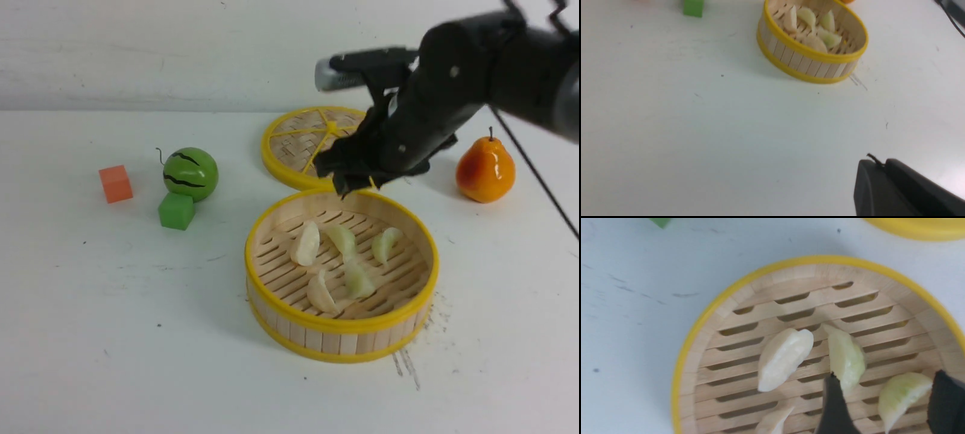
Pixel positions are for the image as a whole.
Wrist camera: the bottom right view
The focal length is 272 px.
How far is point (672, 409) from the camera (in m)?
0.230
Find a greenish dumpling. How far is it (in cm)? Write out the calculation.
Pixel: (899, 395)
Opposite edges: (879, 415), (921, 373)
Span in the image = sqrt((921 - 879)**2 + (415 - 373)**2) = 59 px
True span ~ 4.9 cm
Depth = focal length * true span / span in the image = 272 * 4.9 / 59 = 22.6 cm
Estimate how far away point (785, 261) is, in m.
0.220
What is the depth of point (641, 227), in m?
0.313
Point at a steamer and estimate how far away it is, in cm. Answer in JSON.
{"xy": [700, 320], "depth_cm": 22.7}
